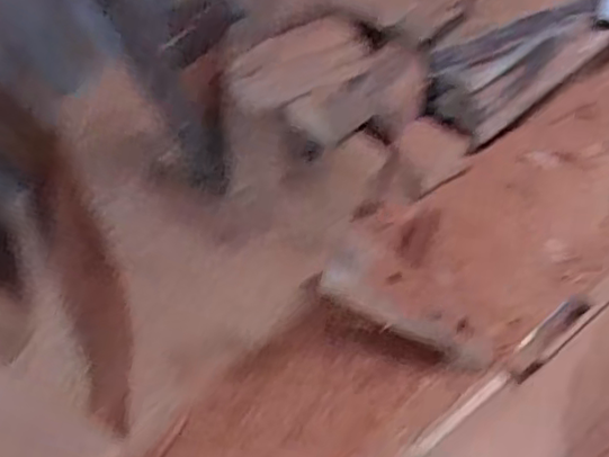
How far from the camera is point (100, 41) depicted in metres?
1.064

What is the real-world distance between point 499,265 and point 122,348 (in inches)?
25.43

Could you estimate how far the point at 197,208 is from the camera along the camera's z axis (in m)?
1.186

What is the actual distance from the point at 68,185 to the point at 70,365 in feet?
0.860

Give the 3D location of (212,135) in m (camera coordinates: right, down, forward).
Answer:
(-0.133, -0.136, 1.159)

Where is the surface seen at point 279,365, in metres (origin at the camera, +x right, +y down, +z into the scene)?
(-0.035, 0.207, 1.104)

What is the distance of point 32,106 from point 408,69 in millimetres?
556

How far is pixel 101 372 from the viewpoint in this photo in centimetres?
114.4

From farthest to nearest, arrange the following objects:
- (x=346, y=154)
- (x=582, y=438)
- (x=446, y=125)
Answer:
(x=446, y=125), (x=346, y=154), (x=582, y=438)

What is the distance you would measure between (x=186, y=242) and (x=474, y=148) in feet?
1.855

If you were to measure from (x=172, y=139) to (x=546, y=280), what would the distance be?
2.280ft

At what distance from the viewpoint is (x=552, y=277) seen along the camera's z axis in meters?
1.314

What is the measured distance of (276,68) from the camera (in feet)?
3.634

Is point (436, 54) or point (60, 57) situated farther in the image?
point (436, 54)

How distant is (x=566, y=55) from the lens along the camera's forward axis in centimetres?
137.9

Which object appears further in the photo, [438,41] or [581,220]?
[581,220]

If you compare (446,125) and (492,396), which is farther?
(446,125)

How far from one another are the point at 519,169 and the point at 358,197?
34.8cm

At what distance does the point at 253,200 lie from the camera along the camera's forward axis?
119.6cm

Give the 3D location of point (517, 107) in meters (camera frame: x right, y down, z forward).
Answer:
(0.402, -0.227, 1.371)

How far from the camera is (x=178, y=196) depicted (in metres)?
1.176

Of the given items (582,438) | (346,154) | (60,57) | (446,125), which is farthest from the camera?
(446,125)

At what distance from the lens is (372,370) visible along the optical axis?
109.6cm
